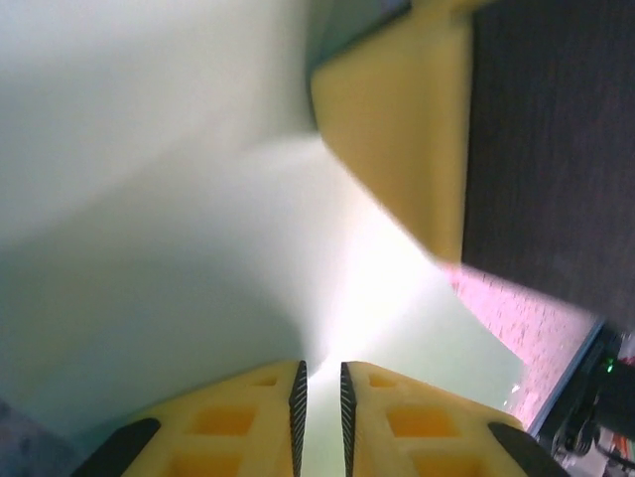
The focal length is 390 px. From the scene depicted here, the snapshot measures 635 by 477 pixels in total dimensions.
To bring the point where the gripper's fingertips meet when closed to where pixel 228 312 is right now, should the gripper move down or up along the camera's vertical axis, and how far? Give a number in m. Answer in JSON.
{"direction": "up", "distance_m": 0.019}

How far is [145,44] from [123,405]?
59mm

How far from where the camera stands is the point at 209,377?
0.254 feet

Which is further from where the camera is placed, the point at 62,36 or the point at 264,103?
the point at 264,103

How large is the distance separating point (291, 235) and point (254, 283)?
1.3 cm

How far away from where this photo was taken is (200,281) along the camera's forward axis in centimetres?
7.1

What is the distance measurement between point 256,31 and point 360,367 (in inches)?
2.71

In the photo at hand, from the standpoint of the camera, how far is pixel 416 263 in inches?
4.79

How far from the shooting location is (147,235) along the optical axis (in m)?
0.062

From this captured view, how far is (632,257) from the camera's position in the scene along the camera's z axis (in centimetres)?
4.7

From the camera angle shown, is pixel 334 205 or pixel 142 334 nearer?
pixel 142 334

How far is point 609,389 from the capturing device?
12.82 inches

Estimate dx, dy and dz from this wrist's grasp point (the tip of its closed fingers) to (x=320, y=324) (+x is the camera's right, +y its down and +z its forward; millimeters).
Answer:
(0, -12, 6)

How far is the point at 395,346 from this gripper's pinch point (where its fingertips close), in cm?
5.1

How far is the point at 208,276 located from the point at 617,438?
1.382ft

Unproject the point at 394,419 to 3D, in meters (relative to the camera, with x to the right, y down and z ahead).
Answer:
(0.013, 0.032, 0.067)

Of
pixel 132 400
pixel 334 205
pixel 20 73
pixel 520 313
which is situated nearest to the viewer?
pixel 20 73

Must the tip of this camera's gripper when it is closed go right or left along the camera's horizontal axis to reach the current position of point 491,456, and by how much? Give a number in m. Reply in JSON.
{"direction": "right", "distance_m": 0.023}

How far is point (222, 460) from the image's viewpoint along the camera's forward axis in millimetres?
56

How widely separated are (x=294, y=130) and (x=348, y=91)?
0.018 metres

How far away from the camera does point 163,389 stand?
71 mm

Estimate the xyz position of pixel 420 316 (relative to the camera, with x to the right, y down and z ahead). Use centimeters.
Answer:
(3.7, 2.8, 14.0)

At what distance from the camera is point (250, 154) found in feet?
0.234

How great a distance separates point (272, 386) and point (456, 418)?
0.111ft

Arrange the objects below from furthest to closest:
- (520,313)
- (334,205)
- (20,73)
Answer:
(520,313)
(334,205)
(20,73)

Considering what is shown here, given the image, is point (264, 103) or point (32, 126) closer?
point (32, 126)

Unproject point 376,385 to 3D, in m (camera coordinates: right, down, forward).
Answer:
(0.012, 0.029, 0.077)
